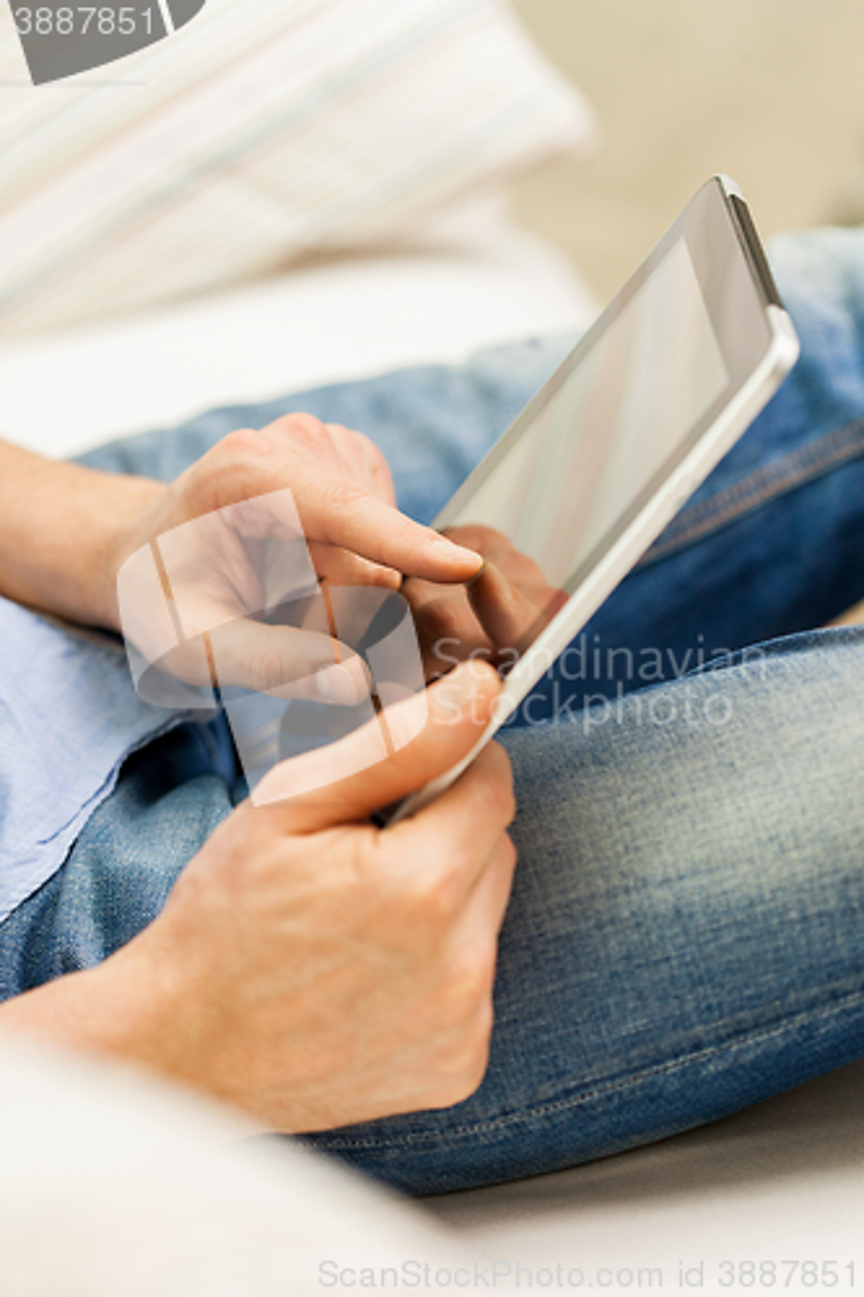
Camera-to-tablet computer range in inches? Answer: 16.7 inches
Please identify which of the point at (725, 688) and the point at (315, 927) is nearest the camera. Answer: the point at (315, 927)
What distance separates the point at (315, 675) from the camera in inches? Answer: 18.0 inches
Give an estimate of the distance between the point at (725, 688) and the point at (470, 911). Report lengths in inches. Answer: 5.0 inches
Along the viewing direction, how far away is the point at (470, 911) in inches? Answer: 15.2 inches
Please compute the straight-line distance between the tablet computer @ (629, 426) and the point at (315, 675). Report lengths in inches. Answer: 5.2 inches
